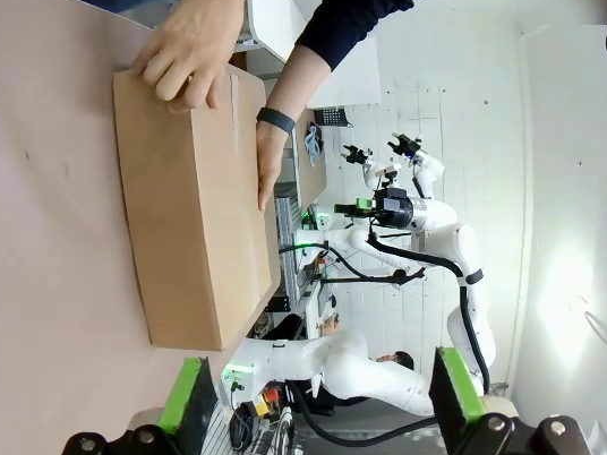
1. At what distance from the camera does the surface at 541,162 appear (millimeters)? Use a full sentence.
From the lens, the surface at 541,162 is about 2669mm away.
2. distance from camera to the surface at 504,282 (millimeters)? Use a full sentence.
The surface at 504,282 is at a depth of 3164mm.
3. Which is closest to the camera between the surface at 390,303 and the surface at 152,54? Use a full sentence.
Of the surface at 390,303 and the surface at 152,54, the shallower in depth is the surface at 152,54.
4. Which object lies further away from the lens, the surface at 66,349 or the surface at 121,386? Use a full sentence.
Comparing the surface at 66,349 with the surface at 121,386, the object at greater depth is the surface at 121,386.
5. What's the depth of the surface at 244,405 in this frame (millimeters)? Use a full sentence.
The z-distance from the camera to the surface at 244,405 is 1142mm.
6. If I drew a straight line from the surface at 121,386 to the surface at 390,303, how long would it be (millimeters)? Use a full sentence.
The distance from the surface at 121,386 to the surface at 390,303 is 3351mm.
